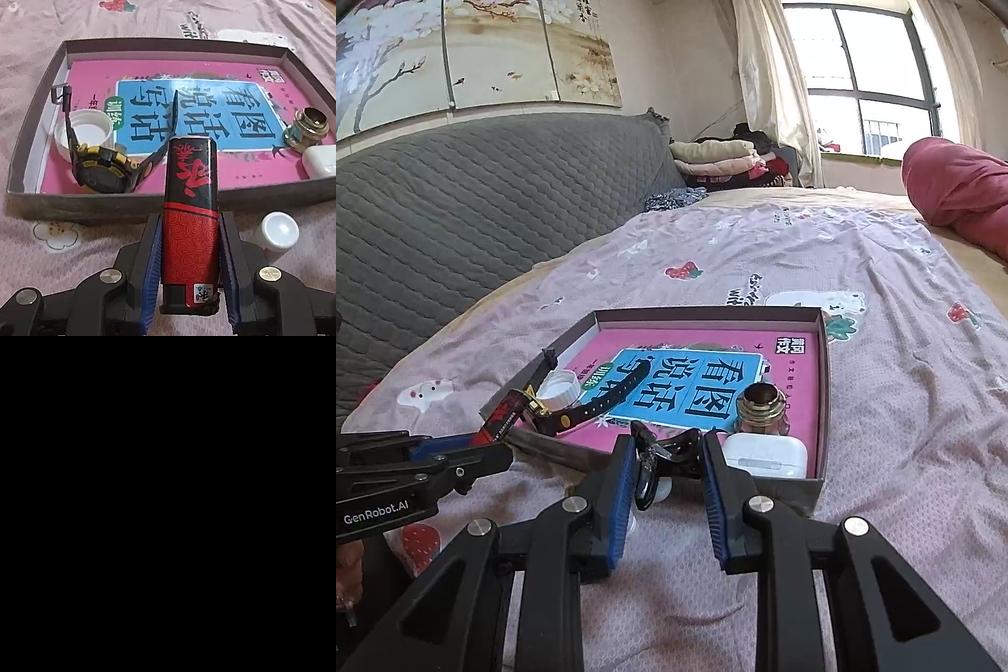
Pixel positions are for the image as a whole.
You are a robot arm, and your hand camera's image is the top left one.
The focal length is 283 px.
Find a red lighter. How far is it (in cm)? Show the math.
Pixel: (191, 214)
Endpoints: (162, 225), (218, 225)
Size in pixels = 218 − 162 = 56 px
Actual size ≈ 2.3 cm
Distance from the camera = focal length × actual size / size in pixels = 283 × 2.3 / 56 = 11.6 cm
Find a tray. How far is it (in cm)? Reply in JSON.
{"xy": [88, 201], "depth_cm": 16.4}
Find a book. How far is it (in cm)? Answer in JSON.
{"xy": [189, 109], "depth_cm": 27.9}
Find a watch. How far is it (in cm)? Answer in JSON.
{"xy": [102, 166], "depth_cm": 16.9}
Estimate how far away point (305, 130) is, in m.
0.246
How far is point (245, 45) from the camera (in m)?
0.357
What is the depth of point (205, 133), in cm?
25.8
